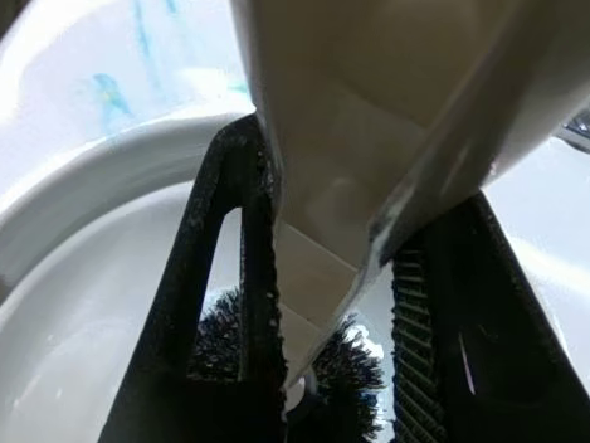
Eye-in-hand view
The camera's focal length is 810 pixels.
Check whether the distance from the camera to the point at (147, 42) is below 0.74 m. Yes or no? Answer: yes
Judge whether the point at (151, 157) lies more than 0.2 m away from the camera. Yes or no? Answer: yes
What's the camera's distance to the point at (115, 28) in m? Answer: 0.396
